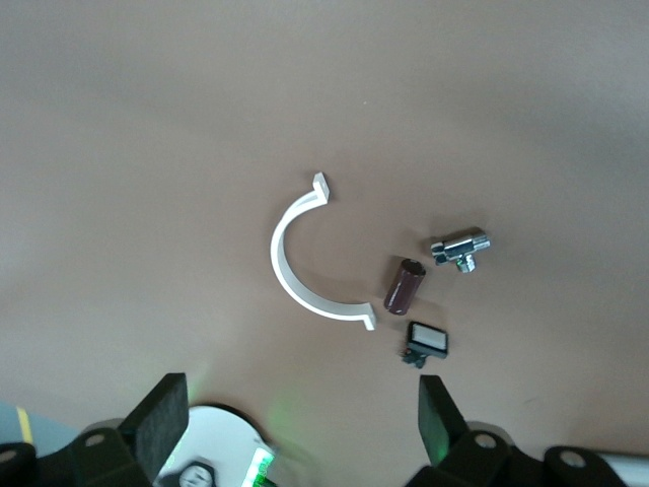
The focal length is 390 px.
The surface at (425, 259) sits 44.5 centimetres from the camera.
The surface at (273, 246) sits 44.9 centimetres from the camera.
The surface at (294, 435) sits 65.6 centimetres from the camera.
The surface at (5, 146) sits 47.0 centimetres from the camera.
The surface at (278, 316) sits 52.7 centimetres from the camera.
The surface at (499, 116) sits 35.8 centimetres from the camera.
